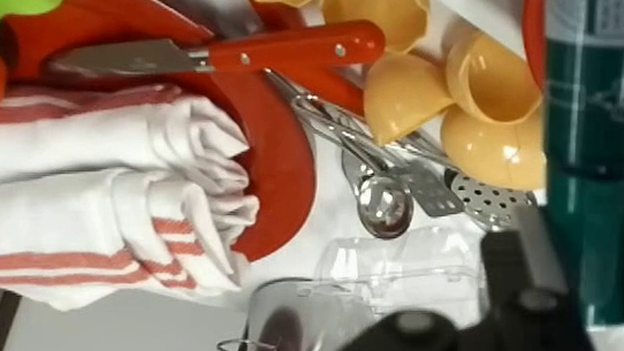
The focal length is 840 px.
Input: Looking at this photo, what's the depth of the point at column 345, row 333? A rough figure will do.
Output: 50 centimeters
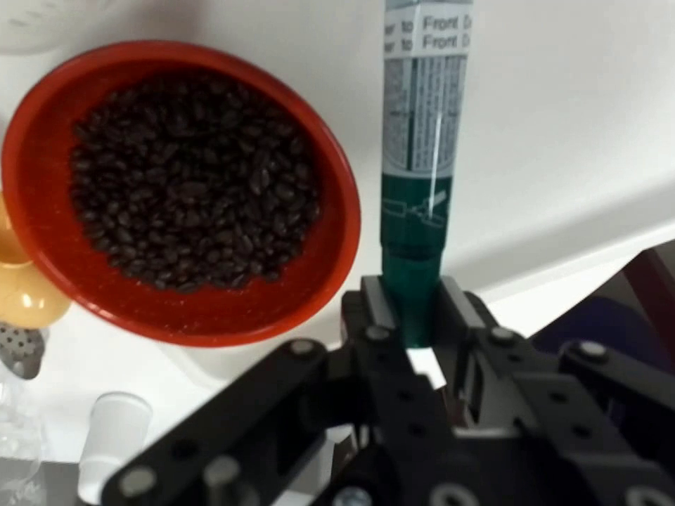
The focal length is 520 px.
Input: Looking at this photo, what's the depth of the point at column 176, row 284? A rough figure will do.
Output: 28 centimeters
